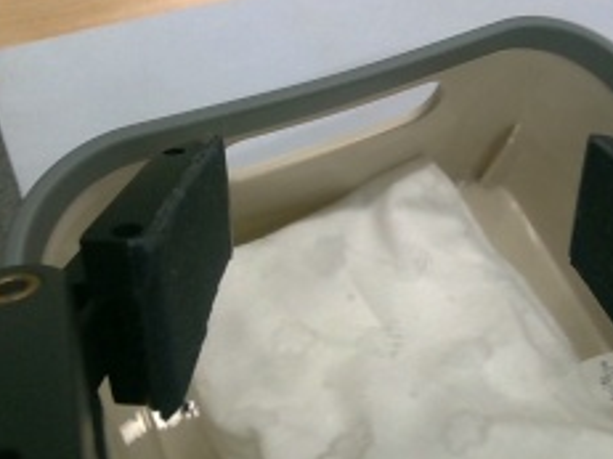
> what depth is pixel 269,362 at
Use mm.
About 183mm from the camera.
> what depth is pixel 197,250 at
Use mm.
About 96mm from the camera.
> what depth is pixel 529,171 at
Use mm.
About 235mm from the camera.
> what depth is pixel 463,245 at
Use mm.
About 219mm from the camera.
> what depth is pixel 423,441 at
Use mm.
About 167mm from the camera.
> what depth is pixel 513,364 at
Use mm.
About 195mm from the camera.
